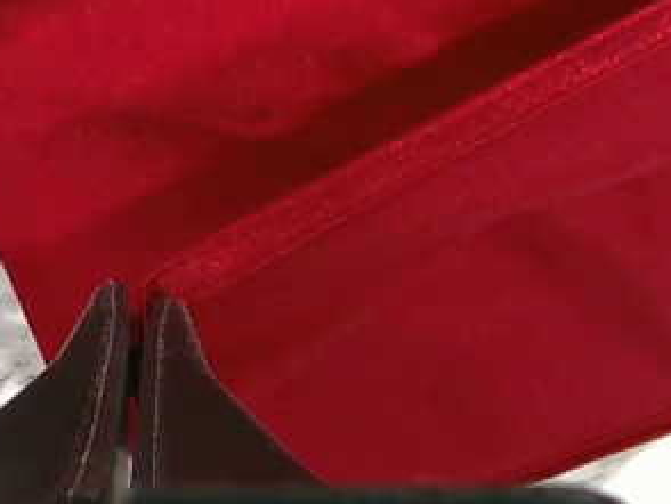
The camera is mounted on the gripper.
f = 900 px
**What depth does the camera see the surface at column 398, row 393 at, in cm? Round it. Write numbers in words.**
Twenty-four centimetres

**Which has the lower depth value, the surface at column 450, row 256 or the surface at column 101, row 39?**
The surface at column 101, row 39

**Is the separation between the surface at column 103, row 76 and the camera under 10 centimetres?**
No

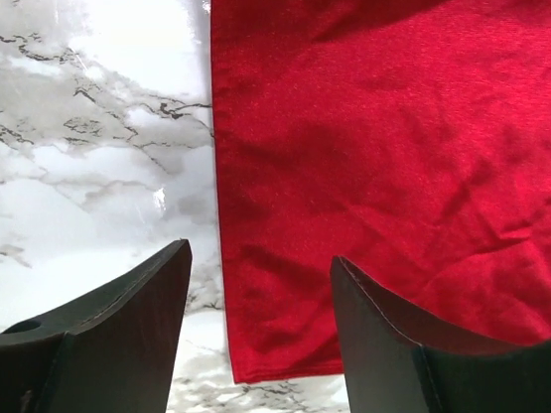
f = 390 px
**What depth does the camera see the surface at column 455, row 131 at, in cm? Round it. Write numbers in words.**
Eighteen centimetres

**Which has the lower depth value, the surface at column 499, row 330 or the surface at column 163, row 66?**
The surface at column 163, row 66

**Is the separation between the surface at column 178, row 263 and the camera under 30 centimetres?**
Yes

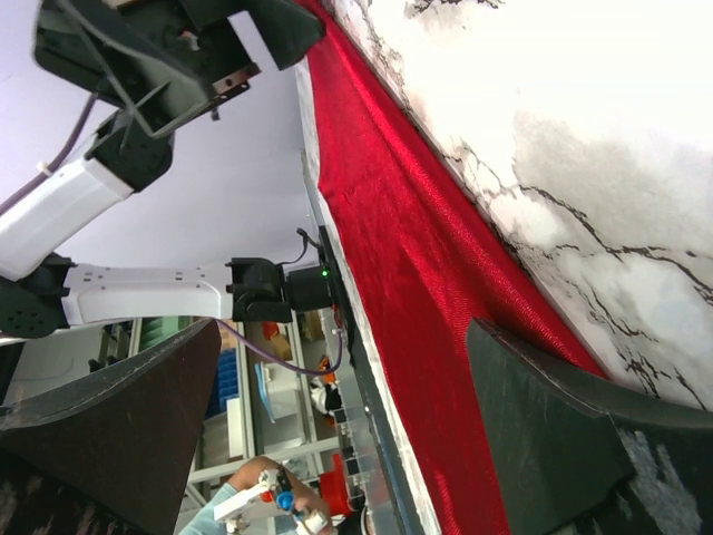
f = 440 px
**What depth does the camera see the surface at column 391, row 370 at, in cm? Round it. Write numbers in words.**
Thirty-three centimetres

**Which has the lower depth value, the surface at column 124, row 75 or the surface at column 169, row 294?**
The surface at column 124, row 75

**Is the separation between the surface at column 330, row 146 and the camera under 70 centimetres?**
Yes

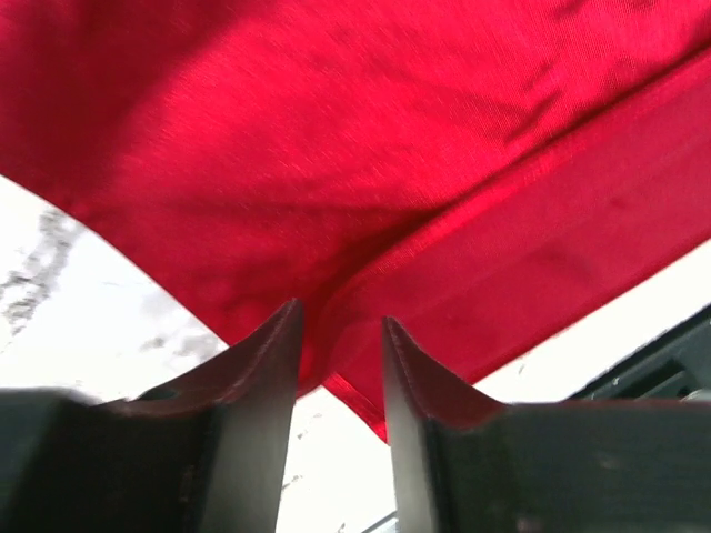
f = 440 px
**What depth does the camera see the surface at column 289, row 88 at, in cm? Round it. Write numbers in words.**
Fourteen centimetres

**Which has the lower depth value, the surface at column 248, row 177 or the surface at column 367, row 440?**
The surface at column 248, row 177

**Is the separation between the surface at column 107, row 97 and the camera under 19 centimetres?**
Yes

